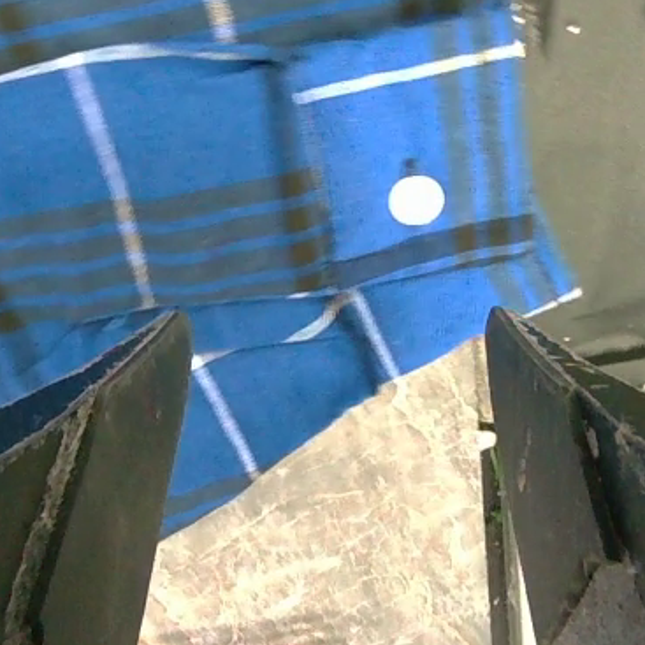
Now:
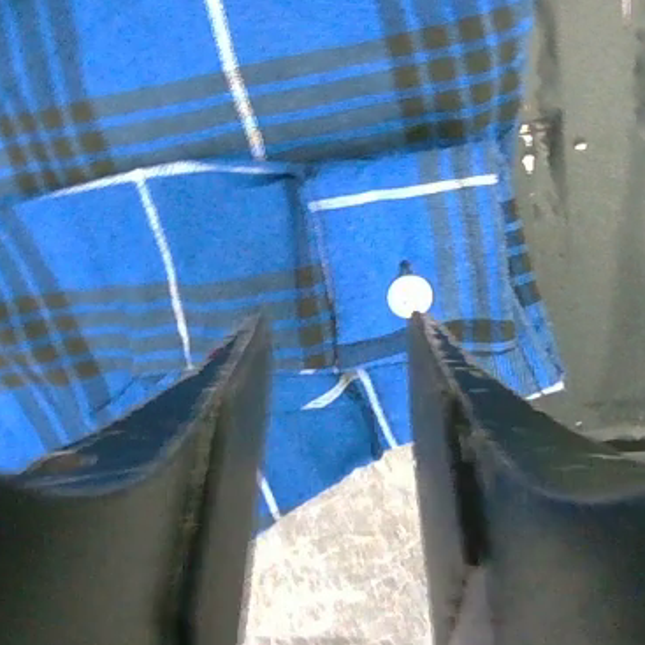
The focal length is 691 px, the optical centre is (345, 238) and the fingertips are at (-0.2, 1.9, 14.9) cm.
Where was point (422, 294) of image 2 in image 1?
[430, 196]
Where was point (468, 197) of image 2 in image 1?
[487, 75]
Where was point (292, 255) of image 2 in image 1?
[276, 158]
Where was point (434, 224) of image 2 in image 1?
[446, 110]
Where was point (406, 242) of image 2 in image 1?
[414, 134]
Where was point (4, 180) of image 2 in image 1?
out of view
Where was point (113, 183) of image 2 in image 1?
[36, 74]
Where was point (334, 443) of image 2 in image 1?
[323, 382]
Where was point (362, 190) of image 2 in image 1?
[364, 73]
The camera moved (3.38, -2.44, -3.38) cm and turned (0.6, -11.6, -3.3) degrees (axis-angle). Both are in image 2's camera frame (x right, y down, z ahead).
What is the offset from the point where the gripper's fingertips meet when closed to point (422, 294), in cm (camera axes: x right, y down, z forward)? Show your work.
In image 1: (430, 196)
Lens distortion: small
With the camera's turn undone = (430, 196) rotated by (-0.6, 11.6, 3.3) degrees = (580, 211)
Disparity in x = 580 - 422 = 158 px
Pixels from centre = 580 - 345 = 235 px
Depth = (focal length · move right - pixels from centre · move ahead) / disparity = (691 · 3.38 - 235 · (-3.38)) / 158 = (2335.58 - (-794.3)) / 158 = 3129.88 / 158 = 19.8 cm
Right of the camera = (x - centre x) · depth / focal length = (422 - 345) · 19.8 / 691 = 2.2 cm
Down from the camera = (y - centre y) · depth / focal length = (294 - 238) · 19.8 / 691 = 1.6 cm
From the fingertips = (right, down, depth) - fingertips = (2.2, 1.6, 19.8) - (-0.2, 1.9, 14.9) = (2.4, -0.3, 4.9) cm
Between the fingers? no
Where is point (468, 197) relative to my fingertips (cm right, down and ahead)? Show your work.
In image 1: (487, 75)
Lens distortion: small
With the camera's turn undone = (487, 75) rotated by (-0.6, 11.6, 3.3) degrees = (651, 85)
Disparity in x = 651 - 468 = 183 px
Pixels from centre = 651 - 345 = 306 px
Depth = (focal length · move right - pixels from centre · move ahead) / disparity = (691 · 3.38 - 306 · (-3.38)) / 183 = (2335.58 - (-1034.28)) / 183 = 3369.86 / 183 = 18.4 cm
Right of the camera = (x - centre x) · depth / focal length = (468 - 345) · 18.4 / 691 = 3.3 cm
Down from the camera = (y - centre y) · depth / focal length = (197 - 238) · 18.4 / 691 = -1.1 cm
From the fingertips = (right, down, depth) - fingertips = (3.3, -1.1, 18.4) - (-0.2, 1.9, 14.9) = (3.5, -3.0, 3.5) cm
Between the fingers? no
